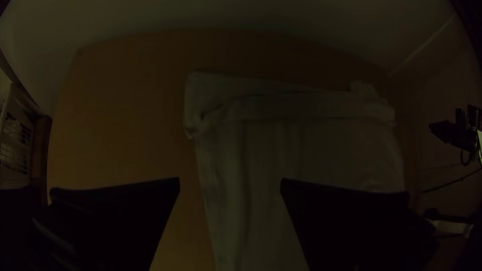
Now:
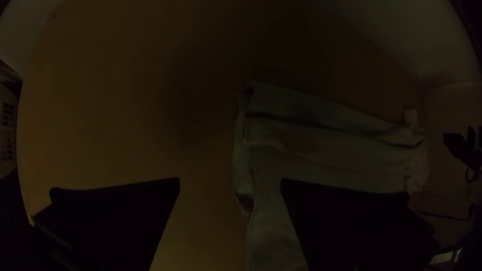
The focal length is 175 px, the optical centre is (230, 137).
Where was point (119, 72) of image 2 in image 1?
[127, 80]
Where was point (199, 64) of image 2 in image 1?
[167, 73]
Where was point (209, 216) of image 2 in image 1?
[173, 144]
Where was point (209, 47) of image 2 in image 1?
[172, 65]
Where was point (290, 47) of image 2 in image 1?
[219, 57]
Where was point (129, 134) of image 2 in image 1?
[132, 106]
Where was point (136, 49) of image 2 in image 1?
[136, 70]
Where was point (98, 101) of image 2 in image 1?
[116, 94]
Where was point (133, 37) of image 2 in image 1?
[134, 65]
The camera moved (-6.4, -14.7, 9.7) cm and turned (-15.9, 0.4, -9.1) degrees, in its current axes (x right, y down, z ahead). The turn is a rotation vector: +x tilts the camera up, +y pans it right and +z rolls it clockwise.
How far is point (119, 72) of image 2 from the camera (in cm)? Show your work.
Match in image 1: (127, 80)
Lens distortion: too large to triangulate
Depth by eye ≈ 13.5 cm
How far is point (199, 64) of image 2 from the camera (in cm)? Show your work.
Match in image 1: (167, 73)
Lens distortion: too large to triangulate
Depth by eye ≈ 15.4 cm
